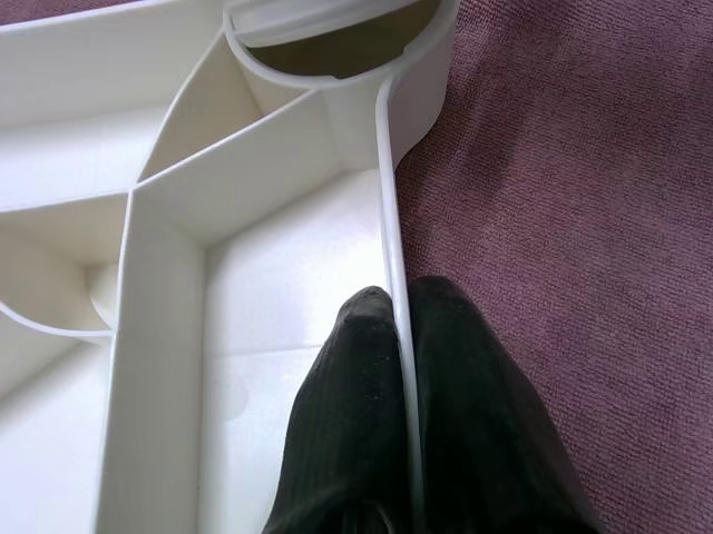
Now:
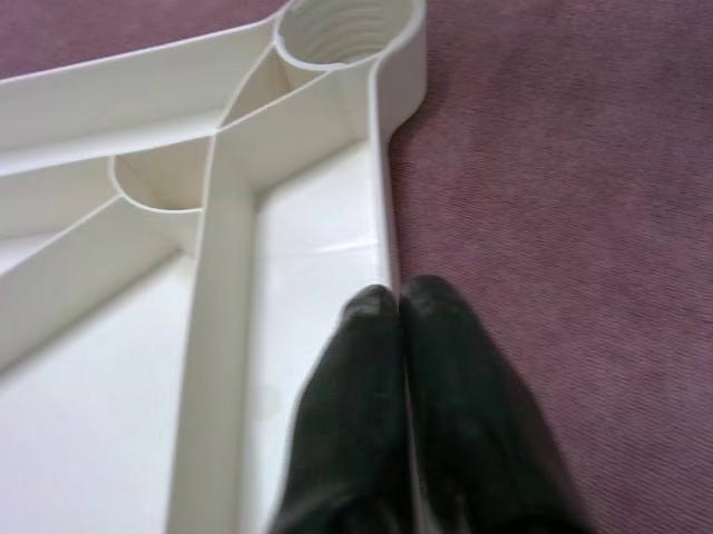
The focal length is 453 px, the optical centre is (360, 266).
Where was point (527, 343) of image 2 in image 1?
[523, 357]
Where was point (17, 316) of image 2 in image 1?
out of view
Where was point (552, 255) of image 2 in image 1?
[552, 249]
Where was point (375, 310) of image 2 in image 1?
on the gripper
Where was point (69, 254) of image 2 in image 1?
out of view
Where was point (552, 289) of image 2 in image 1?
[552, 291]
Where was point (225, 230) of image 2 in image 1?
[157, 227]
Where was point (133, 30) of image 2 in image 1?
out of view
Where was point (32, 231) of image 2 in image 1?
out of view
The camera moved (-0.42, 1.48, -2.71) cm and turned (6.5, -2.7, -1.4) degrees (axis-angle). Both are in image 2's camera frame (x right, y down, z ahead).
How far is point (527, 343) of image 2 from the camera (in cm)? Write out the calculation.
Same point in image 1: (523, 357)
Lens distortion: small
With the camera's turn undone = (523, 357) rotated by (-6.5, 2.7, 1.4) degrees = (550, 419)
Disparity in y = 419 - 343 = 76 px
Pixels from centre = 419 - 266 = 153 px
Depth = (focal length * move down - pixels from centre * move ahead) / disparity = (453 * 1.48 - 153 * (-2.71)) / 76 = (670.44 - (-414.63)) / 76 = 1085.07 / 76 = 14.3 cm
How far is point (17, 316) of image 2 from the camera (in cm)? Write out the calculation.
Same point in image 1: out of view, so can't triangulate
Depth by eye: about 17.0 cm
